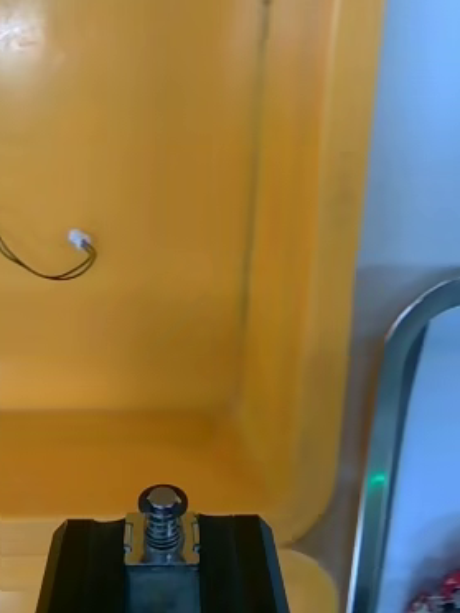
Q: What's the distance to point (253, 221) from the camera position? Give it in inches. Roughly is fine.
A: It's about 11 in away.
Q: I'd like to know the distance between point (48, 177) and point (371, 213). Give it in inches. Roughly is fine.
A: Best guess: 5 in.
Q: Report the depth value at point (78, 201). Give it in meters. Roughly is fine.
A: That's 0.25 m.
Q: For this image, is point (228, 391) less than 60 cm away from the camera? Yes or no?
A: Yes.
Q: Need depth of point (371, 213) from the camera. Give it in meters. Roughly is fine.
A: About 0.28 m.
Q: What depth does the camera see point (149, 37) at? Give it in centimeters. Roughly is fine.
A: Roughly 24 cm.
